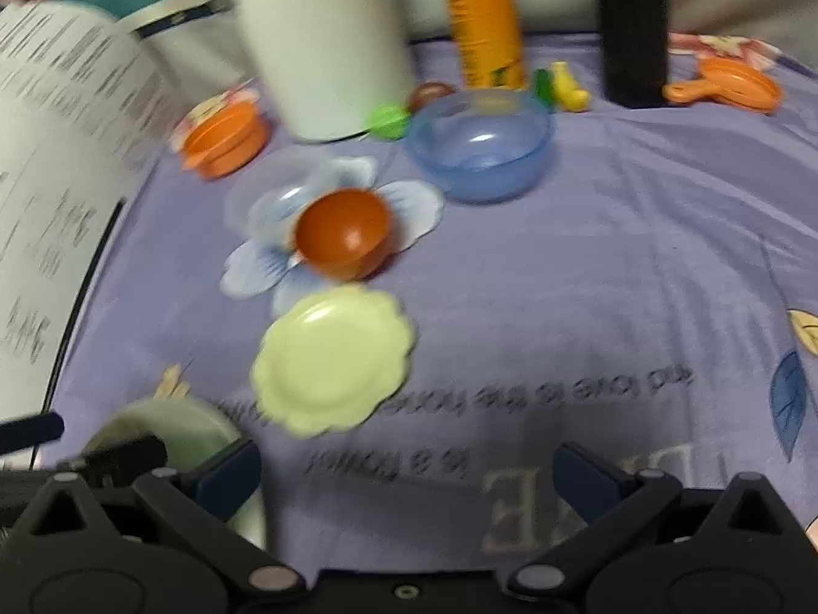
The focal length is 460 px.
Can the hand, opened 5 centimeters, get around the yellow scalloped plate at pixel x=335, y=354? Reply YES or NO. NO
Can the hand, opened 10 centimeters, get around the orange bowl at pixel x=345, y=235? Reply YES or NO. YES
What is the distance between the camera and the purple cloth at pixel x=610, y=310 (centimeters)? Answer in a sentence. From where the picture was taken, the purple cloth at pixel x=610, y=310 is about 23.2 centimeters away.
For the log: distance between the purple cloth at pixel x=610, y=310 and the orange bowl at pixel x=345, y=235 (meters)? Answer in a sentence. The direct distance between the purple cloth at pixel x=610, y=310 and the orange bowl at pixel x=345, y=235 works out to 0.172 meters.
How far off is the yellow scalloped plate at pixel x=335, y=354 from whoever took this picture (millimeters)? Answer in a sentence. From where the picture was taken, the yellow scalloped plate at pixel x=335, y=354 is about 257 millimeters away.
